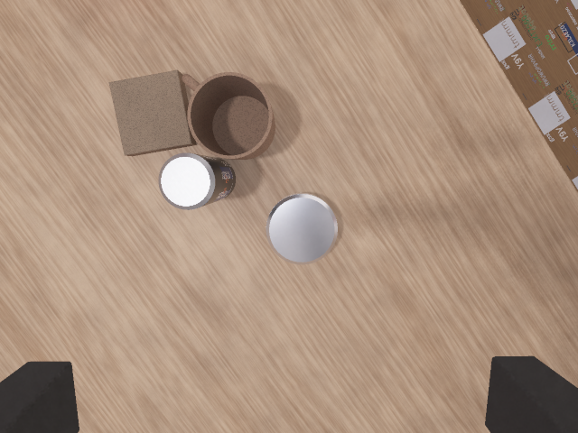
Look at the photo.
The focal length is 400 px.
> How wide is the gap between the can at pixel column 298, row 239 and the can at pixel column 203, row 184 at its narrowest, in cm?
5.4 cm
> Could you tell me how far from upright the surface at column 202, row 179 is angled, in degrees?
90°
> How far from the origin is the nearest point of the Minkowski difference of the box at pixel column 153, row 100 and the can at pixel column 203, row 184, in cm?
2.1 cm
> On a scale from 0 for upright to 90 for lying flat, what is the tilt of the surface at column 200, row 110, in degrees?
1°
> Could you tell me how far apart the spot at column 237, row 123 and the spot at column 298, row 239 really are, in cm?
15.9 cm
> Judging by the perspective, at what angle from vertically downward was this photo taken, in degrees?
6°
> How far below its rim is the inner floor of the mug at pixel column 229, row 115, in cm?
9.3 cm
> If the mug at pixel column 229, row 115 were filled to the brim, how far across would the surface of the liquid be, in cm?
7.7 cm
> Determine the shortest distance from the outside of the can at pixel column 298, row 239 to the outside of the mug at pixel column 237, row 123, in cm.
5.9 cm
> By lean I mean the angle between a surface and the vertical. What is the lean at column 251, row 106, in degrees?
90°
